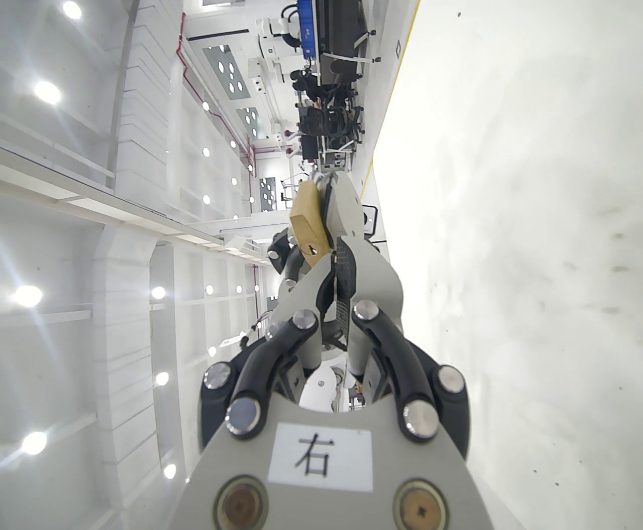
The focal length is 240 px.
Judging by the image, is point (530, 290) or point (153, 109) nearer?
point (530, 290)

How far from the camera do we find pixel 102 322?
274.2cm

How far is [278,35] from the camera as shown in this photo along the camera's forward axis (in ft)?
10.80

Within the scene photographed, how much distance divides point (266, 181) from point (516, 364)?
666.0 centimetres

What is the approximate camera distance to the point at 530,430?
0.20 metres

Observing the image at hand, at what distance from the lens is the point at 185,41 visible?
458.8 centimetres

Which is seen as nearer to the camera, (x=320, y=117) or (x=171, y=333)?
(x=171, y=333)

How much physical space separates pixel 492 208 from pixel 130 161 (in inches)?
173.78

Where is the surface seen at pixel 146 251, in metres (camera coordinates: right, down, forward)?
(-2.663, -0.003, 3.424)

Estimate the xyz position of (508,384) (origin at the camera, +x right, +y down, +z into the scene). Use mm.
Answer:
(175, 127, 220)

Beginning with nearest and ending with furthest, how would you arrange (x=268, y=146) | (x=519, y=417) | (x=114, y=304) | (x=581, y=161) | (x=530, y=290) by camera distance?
(x=581, y=161) < (x=530, y=290) < (x=519, y=417) < (x=114, y=304) < (x=268, y=146)

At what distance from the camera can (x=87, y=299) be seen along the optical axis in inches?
105.59

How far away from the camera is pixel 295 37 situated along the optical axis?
329.2 cm

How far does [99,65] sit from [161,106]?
3.144ft

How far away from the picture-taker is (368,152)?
413.6 cm

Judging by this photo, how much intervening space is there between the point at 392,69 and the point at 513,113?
2895 millimetres

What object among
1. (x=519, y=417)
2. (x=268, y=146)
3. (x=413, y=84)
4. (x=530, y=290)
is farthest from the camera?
(x=268, y=146)

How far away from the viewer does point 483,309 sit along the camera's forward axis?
248 mm

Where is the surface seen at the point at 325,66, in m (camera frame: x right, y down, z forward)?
(-0.007, -2.495, 3.143)

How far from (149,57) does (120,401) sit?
5063mm

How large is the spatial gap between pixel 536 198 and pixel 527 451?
22.6cm

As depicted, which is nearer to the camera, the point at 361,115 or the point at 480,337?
the point at 480,337

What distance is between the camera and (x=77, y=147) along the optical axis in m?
2.67
